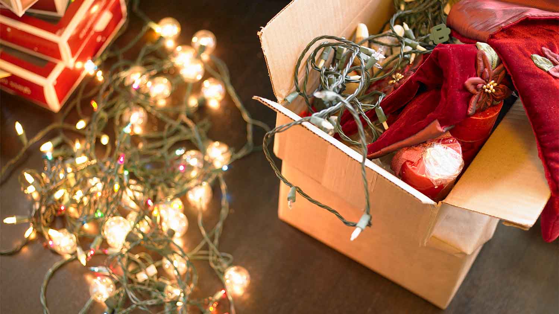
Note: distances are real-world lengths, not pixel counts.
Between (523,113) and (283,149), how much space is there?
1.39 ft

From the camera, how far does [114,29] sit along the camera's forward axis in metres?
1.34

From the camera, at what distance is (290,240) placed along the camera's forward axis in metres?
1.13

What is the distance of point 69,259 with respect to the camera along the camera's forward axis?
107 cm

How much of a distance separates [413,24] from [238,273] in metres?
0.61

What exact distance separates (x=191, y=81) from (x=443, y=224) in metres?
0.66

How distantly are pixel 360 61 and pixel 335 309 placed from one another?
1.62ft

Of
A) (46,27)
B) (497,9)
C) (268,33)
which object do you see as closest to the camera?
(268,33)

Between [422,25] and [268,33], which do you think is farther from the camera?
[422,25]

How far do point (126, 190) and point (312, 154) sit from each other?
438 millimetres

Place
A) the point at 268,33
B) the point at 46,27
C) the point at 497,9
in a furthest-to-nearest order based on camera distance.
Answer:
the point at 46,27
the point at 497,9
the point at 268,33

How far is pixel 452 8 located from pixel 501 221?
1.56 feet

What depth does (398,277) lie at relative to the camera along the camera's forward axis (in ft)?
3.49

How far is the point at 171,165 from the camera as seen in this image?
3.87ft

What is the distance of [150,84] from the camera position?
3.99ft

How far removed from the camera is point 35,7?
3.69ft

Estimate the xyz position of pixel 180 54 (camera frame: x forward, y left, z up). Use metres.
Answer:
(1.23, 0.23, 0.24)

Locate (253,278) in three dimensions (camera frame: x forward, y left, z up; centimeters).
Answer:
(108, 5, -25)

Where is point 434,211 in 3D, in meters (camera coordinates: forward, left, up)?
(0.81, -0.24, -0.08)

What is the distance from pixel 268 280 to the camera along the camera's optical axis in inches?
42.6

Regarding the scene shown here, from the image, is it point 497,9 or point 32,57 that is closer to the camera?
point 497,9

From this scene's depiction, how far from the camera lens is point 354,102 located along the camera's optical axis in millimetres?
865

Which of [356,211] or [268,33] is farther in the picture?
[356,211]
